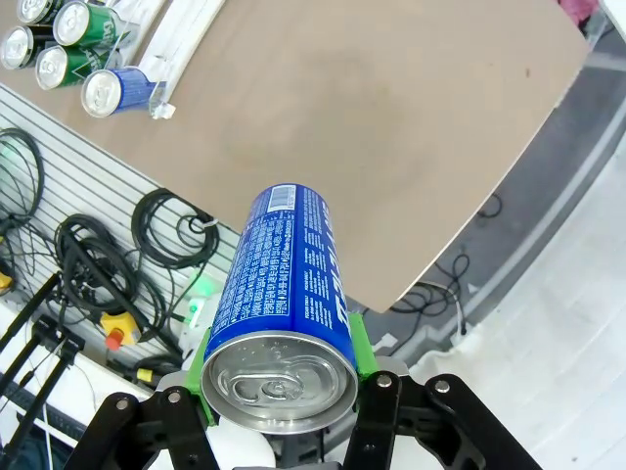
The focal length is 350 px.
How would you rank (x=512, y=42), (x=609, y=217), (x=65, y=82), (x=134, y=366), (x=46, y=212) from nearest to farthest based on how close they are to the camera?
(x=65, y=82)
(x=512, y=42)
(x=46, y=212)
(x=134, y=366)
(x=609, y=217)

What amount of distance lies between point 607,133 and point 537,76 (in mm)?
1491

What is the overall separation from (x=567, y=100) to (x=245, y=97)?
1.615 meters

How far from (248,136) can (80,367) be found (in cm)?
77.2

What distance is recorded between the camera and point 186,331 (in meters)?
0.725

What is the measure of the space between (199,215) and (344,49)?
0.403 metres

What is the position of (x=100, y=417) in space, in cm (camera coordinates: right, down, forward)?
(-6.2, 5.1, 8.2)

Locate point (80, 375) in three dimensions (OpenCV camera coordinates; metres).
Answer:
(-0.631, 0.360, 0.771)

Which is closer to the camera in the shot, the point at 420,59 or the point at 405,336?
the point at 420,59

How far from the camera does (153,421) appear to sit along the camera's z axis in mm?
88

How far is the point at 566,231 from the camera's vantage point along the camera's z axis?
142.4cm

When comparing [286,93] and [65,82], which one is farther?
[286,93]

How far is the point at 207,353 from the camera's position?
10.1 centimetres

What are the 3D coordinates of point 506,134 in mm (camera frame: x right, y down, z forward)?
(289, -162, 468)

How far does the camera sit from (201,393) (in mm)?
102

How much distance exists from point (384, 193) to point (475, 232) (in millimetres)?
1232

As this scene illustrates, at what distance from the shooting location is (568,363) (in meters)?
1.068

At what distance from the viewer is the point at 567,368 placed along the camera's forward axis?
1057 mm

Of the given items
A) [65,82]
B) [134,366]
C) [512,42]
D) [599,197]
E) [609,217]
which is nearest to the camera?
[65,82]

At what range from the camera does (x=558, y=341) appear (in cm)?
118.3

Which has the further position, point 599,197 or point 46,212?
point 599,197

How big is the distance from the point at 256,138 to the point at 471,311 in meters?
1.595

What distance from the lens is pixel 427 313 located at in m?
1.713
